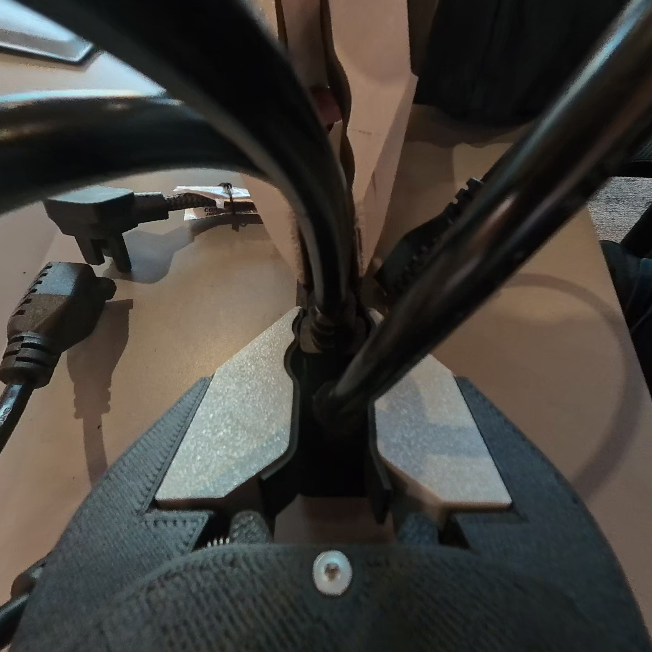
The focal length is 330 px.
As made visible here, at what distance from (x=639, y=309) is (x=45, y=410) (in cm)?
50.3

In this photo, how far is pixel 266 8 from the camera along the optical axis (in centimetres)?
10.8

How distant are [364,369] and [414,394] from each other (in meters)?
0.031

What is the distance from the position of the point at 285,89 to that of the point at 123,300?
188mm

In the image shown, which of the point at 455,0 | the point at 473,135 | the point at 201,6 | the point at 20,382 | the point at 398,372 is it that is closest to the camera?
the point at 201,6

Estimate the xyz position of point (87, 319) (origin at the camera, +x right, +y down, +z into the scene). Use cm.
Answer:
(-11.9, -0.2, 17.1)

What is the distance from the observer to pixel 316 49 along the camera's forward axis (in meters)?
0.141

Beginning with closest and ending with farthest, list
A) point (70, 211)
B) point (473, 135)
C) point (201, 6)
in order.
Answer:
point (201, 6) → point (70, 211) → point (473, 135)

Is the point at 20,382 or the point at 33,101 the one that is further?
the point at 20,382

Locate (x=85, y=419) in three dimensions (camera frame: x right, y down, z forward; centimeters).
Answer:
(-11.8, 4.7, 16.5)

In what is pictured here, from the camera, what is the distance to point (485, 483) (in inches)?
2.52

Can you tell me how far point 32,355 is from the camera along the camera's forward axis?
5.63 inches

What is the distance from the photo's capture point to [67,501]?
148mm

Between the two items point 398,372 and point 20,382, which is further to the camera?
point 20,382

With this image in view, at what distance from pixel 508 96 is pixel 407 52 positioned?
16.6 centimetres

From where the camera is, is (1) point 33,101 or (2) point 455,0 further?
(2) point 455,0

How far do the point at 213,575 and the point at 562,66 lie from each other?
31.4 centimetres

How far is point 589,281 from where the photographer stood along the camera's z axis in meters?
0.186

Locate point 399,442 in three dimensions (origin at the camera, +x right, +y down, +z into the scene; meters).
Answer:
(0.017, 0.027, 0.073)

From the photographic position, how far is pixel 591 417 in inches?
6.03

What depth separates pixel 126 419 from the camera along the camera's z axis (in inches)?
6.47

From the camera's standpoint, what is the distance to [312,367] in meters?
0.106

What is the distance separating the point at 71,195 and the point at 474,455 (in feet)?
0.681
